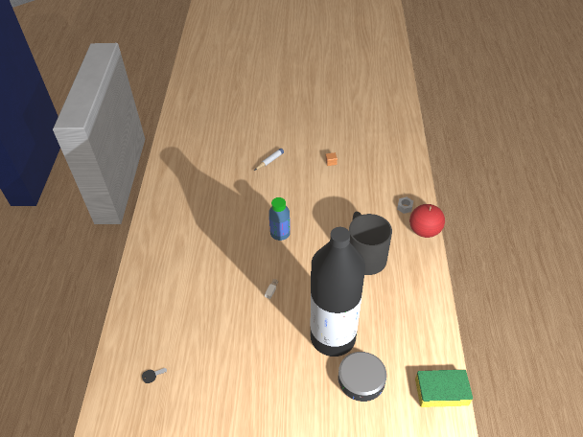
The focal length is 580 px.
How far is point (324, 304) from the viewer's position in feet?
3.15

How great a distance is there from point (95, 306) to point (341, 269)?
1323mm

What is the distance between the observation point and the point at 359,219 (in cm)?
119.5

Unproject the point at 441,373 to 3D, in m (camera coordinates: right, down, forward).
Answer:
(0.265, 0.274, 1.029)

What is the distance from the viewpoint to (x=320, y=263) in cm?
91.6

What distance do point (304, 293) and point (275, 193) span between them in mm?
294

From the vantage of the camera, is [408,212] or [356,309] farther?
[408,212]

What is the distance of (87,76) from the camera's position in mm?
2027

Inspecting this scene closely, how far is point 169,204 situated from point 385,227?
0.51 meters

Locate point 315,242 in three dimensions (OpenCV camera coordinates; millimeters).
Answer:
(54, 54, 1270)

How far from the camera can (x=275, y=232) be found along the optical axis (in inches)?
49.52

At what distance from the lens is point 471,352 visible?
1.83 m

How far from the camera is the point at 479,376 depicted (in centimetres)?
177.3

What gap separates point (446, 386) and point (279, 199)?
1.611 feet

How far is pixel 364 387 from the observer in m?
1.01

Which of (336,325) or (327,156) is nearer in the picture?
(336,325)

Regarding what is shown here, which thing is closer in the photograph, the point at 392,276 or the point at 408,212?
the point at 392,276
